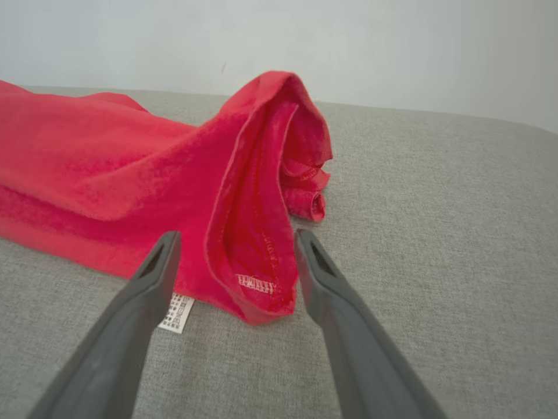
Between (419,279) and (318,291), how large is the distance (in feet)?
0.379

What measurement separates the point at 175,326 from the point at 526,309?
196 mm

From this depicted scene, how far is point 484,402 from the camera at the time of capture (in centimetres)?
13.0

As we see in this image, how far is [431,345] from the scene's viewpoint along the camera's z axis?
0.147 meters

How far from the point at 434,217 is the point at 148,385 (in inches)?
8.29

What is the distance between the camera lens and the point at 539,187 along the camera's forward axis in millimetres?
266

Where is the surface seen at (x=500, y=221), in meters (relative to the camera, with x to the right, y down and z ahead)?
(0.161, 0.009, 0.222)

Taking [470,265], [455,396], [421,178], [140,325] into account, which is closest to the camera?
[140,325]

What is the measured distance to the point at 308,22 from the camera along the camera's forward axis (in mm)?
477

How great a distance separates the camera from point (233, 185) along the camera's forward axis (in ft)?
0.444

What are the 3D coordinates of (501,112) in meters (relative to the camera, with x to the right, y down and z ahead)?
(0.379, -0.164, 0.530)

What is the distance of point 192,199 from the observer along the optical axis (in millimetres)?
162

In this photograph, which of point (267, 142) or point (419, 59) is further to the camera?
point (419, 59)

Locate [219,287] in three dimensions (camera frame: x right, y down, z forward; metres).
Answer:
(-0.032, 0.042, 0.148)

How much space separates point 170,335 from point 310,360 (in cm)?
7.2

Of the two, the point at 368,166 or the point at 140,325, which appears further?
the point at 368,166

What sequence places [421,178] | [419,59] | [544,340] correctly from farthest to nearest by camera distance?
1. [419,59]
2. [421,178]
3. [544,340]

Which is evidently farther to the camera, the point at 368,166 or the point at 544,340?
the point at 368,166

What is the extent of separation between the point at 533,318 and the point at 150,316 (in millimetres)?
201

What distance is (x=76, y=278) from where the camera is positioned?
155 mm

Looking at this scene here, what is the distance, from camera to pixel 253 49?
506 millimetres

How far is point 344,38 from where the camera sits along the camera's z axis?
1.594 ft

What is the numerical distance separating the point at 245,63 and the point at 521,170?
1.415ft
